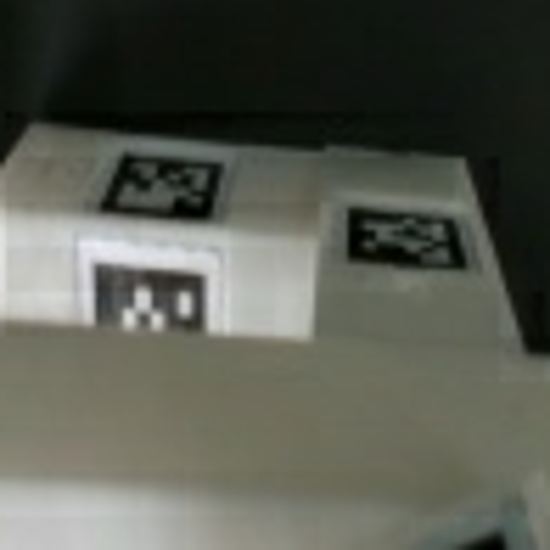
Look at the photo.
lens-to-surface at (126, 300) distance (inches): 6.4
the surface at (154, 14) depth (from camera) (inches): 7.4
the surface at (182, 429) range from camera (inches): 4.0
nearer item, the surface at (418, 339) vs the surface at (75, 165): surface at (418, 339)
the surface at (115, 182) camera range (inches): 6.8
